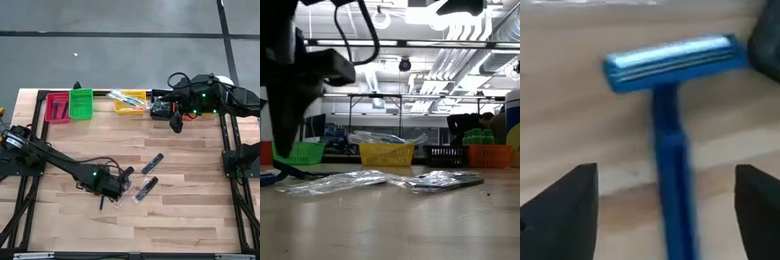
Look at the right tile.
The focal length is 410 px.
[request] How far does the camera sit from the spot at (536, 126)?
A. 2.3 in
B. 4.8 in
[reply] B
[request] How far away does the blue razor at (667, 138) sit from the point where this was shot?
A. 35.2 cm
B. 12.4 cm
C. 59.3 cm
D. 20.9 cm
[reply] B
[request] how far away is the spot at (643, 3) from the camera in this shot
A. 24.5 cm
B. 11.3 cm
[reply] B
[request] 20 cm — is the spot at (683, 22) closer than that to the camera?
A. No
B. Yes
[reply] B
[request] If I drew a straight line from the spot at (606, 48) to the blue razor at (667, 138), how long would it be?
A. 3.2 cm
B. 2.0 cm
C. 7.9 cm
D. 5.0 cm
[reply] A
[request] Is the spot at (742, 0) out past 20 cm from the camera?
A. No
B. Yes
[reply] A
